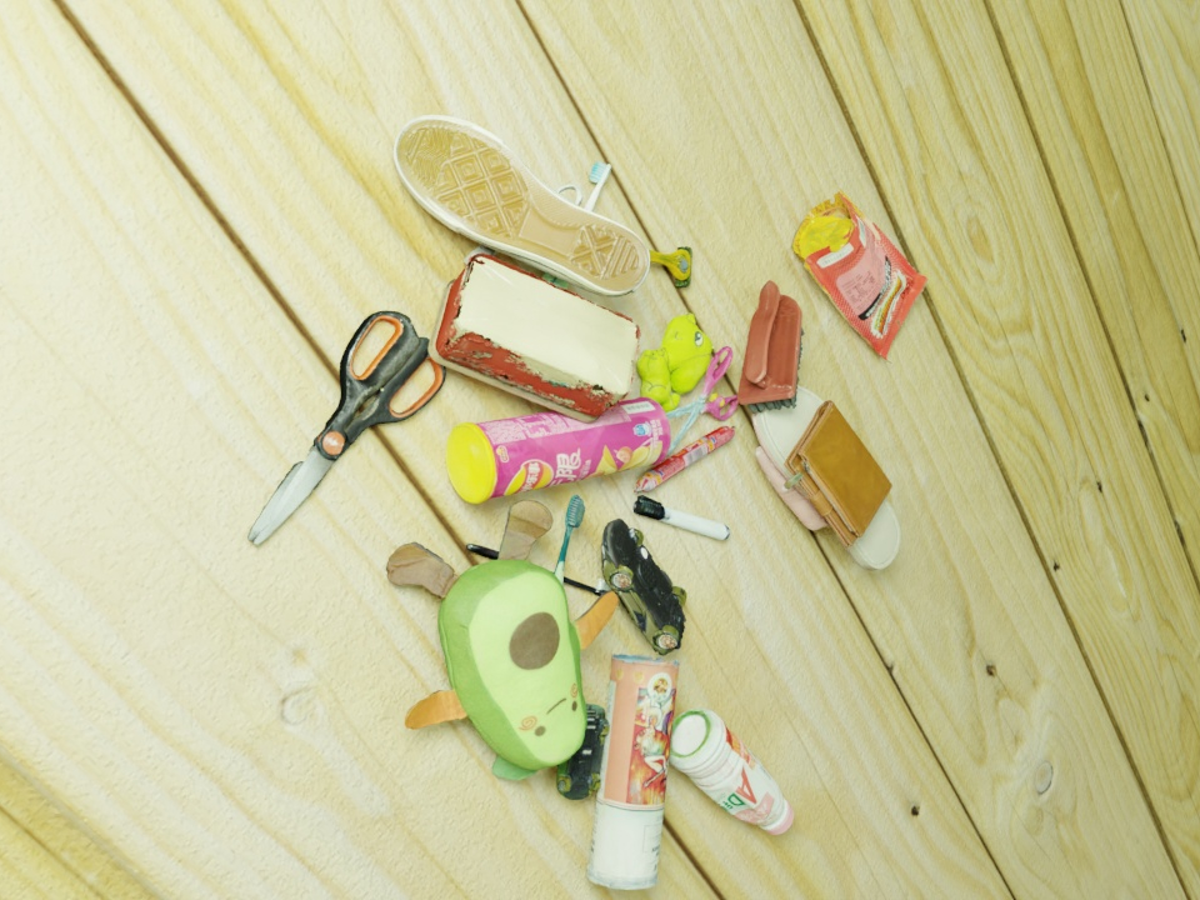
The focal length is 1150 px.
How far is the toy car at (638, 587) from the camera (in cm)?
113.6
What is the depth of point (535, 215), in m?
0.97
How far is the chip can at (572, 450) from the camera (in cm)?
105.7
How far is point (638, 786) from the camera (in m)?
1.08
